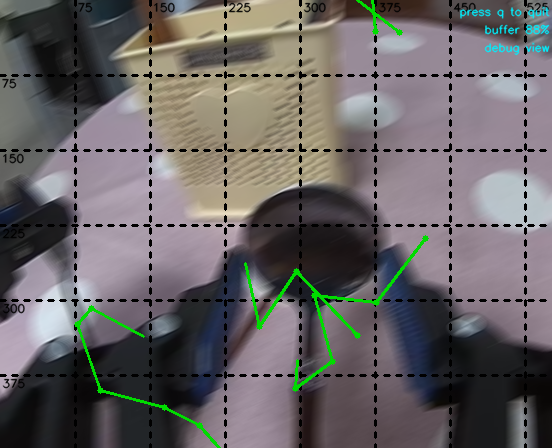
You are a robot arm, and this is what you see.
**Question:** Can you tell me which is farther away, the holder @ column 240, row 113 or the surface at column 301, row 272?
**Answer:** The holder @ column 240, row 113.

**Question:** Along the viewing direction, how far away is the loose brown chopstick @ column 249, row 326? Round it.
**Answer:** ~0.24 meters.

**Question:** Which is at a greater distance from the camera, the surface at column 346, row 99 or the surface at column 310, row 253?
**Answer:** The surface at column 346, row 99.

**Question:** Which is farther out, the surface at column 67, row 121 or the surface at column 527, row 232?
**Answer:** The surface at column 67, row 121.

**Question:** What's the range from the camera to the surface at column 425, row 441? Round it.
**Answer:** ~0.17 meters.

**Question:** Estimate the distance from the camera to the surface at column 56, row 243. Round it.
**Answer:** ~0.15 meters.

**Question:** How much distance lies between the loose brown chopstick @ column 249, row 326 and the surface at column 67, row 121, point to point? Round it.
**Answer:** ~1.05 meters.

